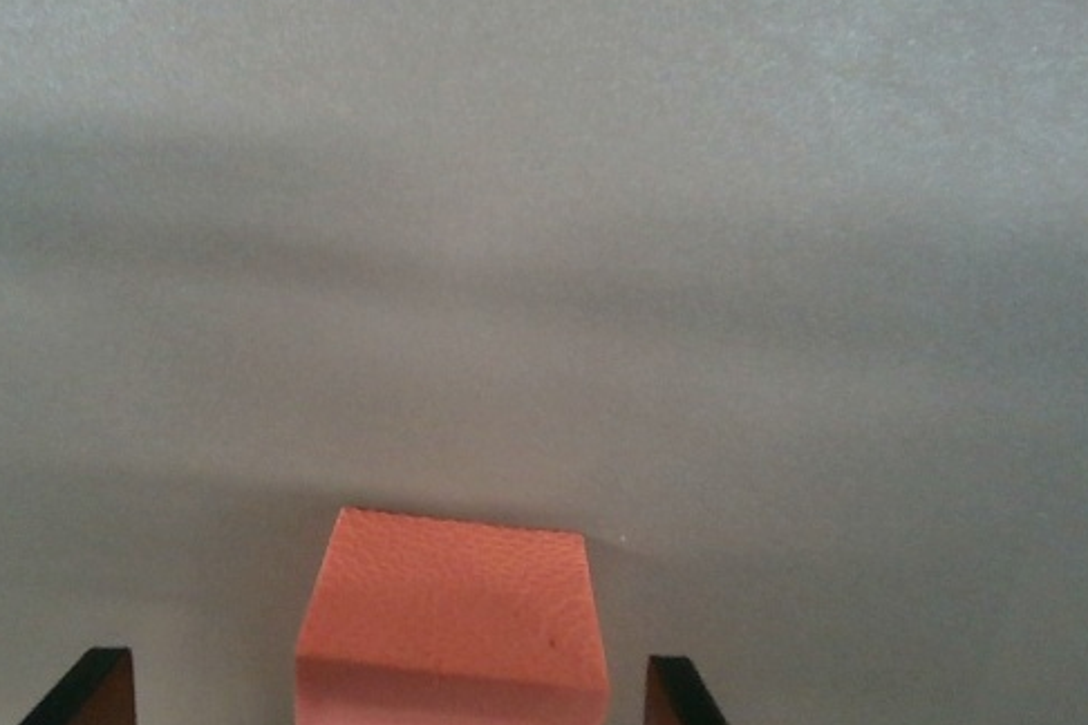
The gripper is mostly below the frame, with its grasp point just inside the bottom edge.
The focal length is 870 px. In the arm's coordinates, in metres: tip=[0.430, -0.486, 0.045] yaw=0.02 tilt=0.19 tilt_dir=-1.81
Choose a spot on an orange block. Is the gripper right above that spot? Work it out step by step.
Orange block: at (444, 708)
Going straight down, the gripper lands at: (391, 704)
Error right in the picture: about 0.011 m
Error up in the picture: about 0.006 m
Picture right, in the arm's axes = (cos(yaw), sin(yaw)) = (cos(0.02), sin(0.02)) = (1.000, 0.020)
Picture up, in the arm's axes = (-sin(yaw), cos(yaw)) = (-0.020, 1.000)
Move = error right * picture right + error up * picture up = 0.011 * (1.000, 0.020) + 0.006 * (-0.020, 1.000) = (0.011, 0.006) m
New position = tip + move = (0.430, -0.486) + (0.011, 0.006) = (0.441, -0.480) m
Length of the move = sqrt(0.011^2 + 0.006^2) = 0.013 m
Lined up (within 0.02 m)? 0.013 < 0.02, so yes
